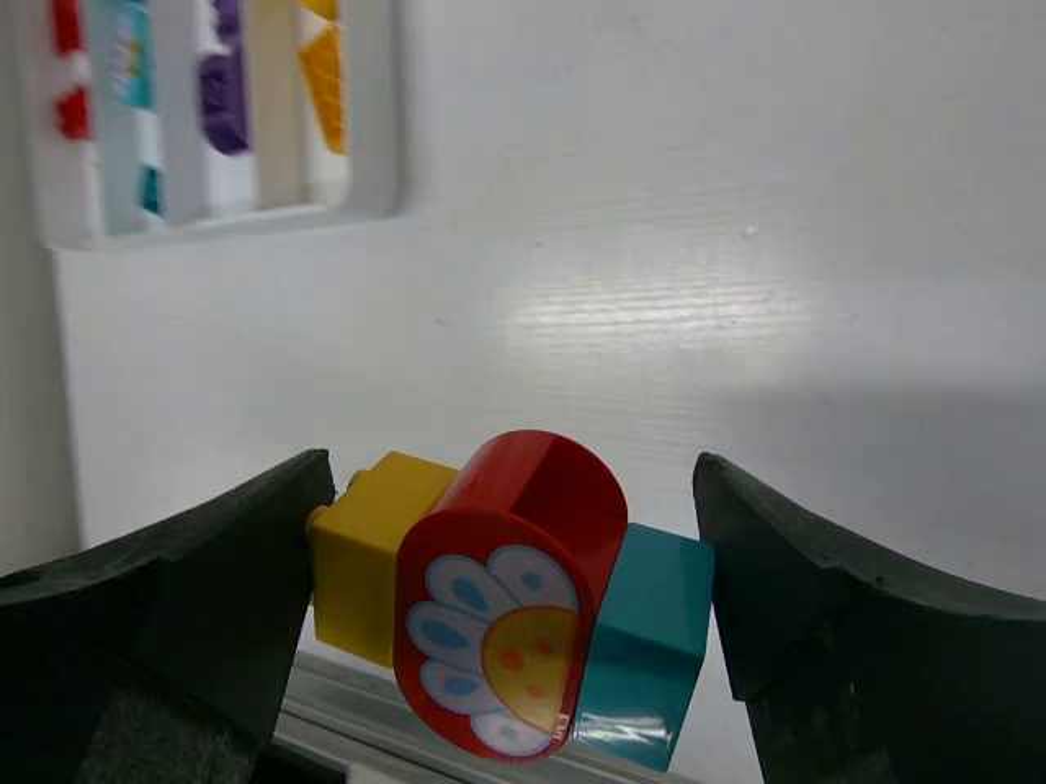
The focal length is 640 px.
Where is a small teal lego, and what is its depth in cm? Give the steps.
Location: (651, 624)
Edge pixels: (595, 632), (702, 662)
Apparent size = sqrt((702 - 595)^2 + (662 - 632)^2) = 111 px
Physical size: about 1.8 cm
Depth = focal length * physical size / apparent size = 640 * 1.8 / 111 = 10.4 cm
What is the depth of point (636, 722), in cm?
11.2
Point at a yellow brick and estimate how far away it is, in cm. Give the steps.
Location: (357, 534)
Edge pixels: (333, 643), (398, 453)
Apparent size = sqrt((398 - 333)^2 + (643 - 453)^2) = 201 px
Physical size: about 4.1 cm
Depth = focal length * physical size / apparent size = 640 * 4.1 / 201 = 13.1 cm
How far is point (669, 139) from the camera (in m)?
0.301
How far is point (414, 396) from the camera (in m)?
0.390
